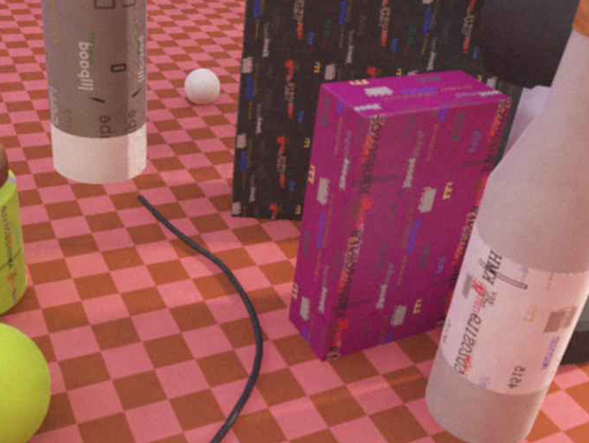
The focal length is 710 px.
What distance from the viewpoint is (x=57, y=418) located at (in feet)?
1.195

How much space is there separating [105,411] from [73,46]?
0.881 feet

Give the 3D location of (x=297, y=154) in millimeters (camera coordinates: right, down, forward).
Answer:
(2, -49, 522)

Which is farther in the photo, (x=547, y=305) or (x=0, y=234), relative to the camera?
(x=0, y=234)

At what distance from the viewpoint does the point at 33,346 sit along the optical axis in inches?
13.25

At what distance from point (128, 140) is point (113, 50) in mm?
76

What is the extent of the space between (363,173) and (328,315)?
0.300ft

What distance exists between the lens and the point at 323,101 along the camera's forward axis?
370mm

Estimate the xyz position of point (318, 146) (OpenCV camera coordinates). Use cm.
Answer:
(1.3, -4.0, 38.2)

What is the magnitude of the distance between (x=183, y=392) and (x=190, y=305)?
0.075 metres

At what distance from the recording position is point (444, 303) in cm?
44.9

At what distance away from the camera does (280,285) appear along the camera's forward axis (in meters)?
0.481

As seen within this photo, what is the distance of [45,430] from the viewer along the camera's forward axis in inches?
14.04

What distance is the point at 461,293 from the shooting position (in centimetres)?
35.9

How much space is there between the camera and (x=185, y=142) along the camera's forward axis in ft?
2.120

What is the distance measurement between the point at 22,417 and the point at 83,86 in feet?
0.923

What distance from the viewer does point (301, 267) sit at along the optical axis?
42.4cm

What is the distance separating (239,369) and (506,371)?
14.8 cm

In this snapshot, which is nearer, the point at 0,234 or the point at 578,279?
the point at 578,279

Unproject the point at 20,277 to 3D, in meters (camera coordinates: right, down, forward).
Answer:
(-0.165, 0.033, 0.427)
